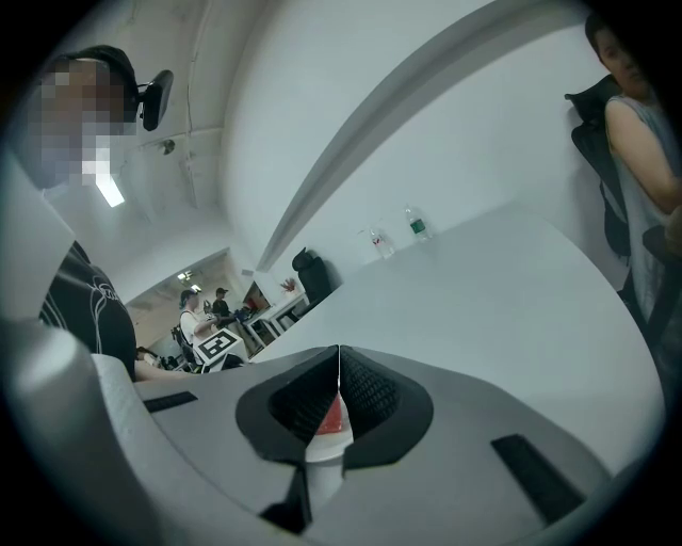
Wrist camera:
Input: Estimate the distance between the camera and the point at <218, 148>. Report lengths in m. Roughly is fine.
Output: 1.6
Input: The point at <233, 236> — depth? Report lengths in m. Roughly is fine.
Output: 2.6
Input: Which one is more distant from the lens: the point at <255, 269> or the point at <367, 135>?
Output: point at <255, 269>
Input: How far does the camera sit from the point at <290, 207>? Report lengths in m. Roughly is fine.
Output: 1.3
